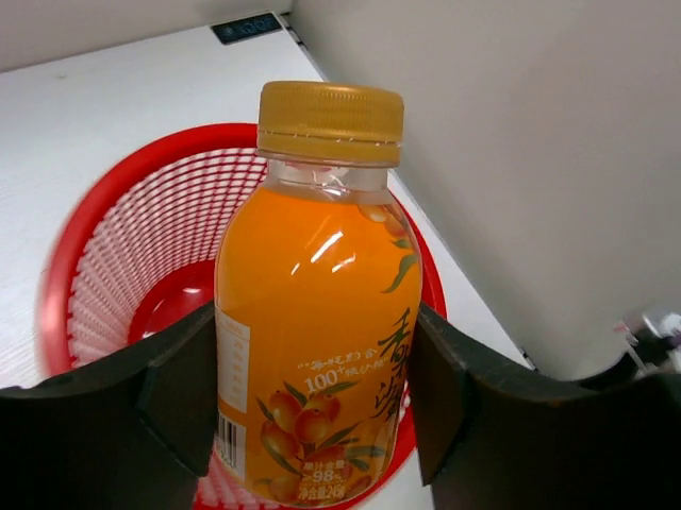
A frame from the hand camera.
Is the spot at <94, 431> nearer the camera than the spot at <630, 56>, or is it the reverse?
a. the spot at <94, 431>
b. the spot at <630, 56>
a. the spot at <94, 431>
Say the depth of the spot at <36, 101>.
a. 0.163m
b. 0.267m
c. 0.439m
c. 0.439m
Quick sanity check: the spot at <19, 194> more than 0.3m out from the camera?
a. No
b. Yes
b. Yes
Need depth of the spot at <260, 304> from the camera.
a. 0.103m
b. 0.206m
a. 0.103m
